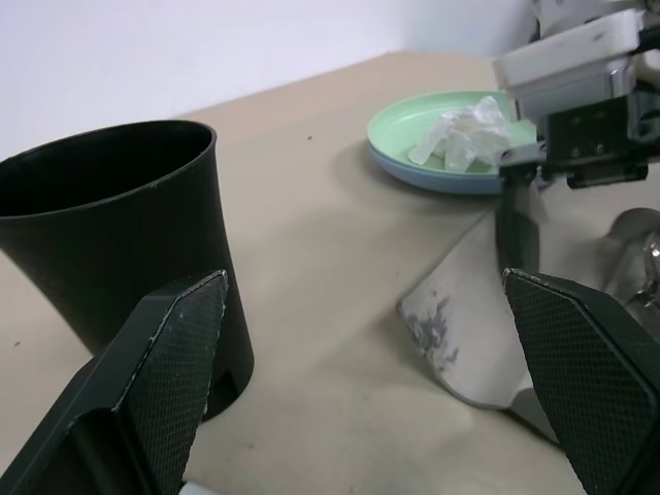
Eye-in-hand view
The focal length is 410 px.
What's the distance to the crumpled white tissue at (461,127) from the camera position (cm)? 34.5
Looking at this photo, what's the depth of the spot at (228,467) (cm)? 16.1
I'm trying to figure out if the cup at (114,248) or the green plate at (401,123) is closer to the camera. Which? cup
I'm wondering how far the green plate at (401,123) is from the spot at (555,119). Answer in cm. 24.1
